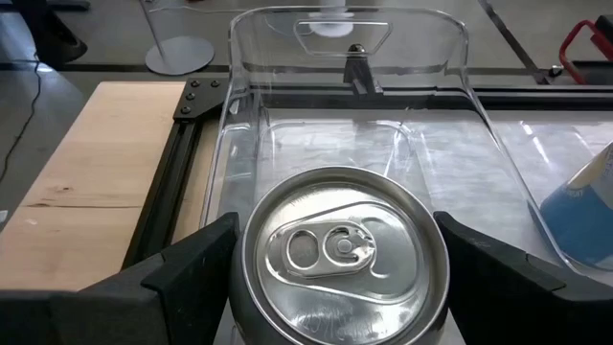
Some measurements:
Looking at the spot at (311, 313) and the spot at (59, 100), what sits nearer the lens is the spot at (311, 313).
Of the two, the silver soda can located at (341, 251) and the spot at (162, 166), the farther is the spot at (162, 166).
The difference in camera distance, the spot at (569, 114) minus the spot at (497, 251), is 260 millimetres.
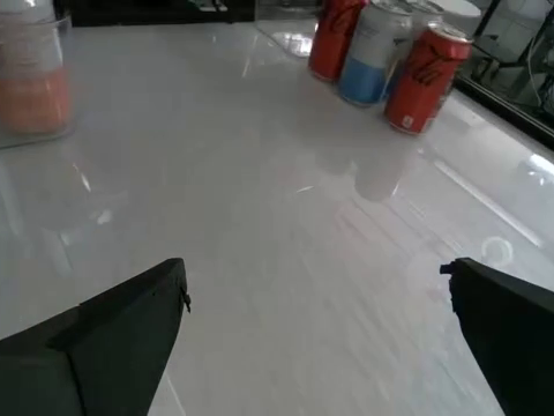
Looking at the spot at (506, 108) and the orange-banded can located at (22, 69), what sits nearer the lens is the orange-banded can located at (22, 69).
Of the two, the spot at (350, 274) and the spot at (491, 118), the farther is the spot at (491, 118).
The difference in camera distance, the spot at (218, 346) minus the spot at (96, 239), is -45 millimetres.
